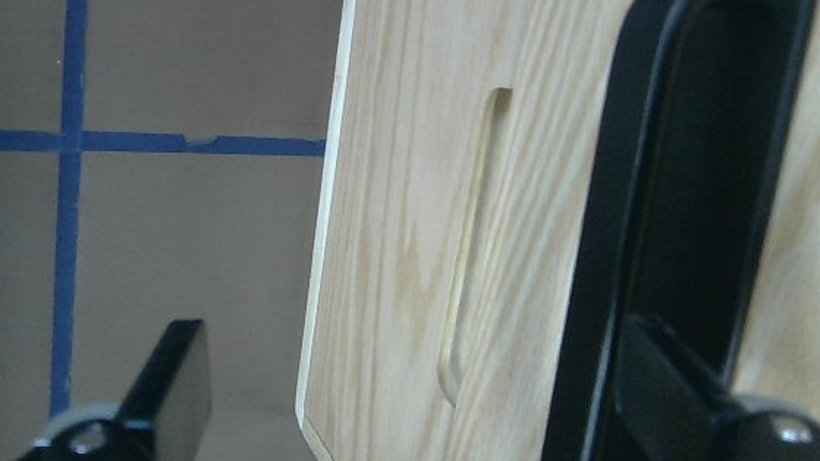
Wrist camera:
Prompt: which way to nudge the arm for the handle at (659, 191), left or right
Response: Right for the handle at (659, 191).

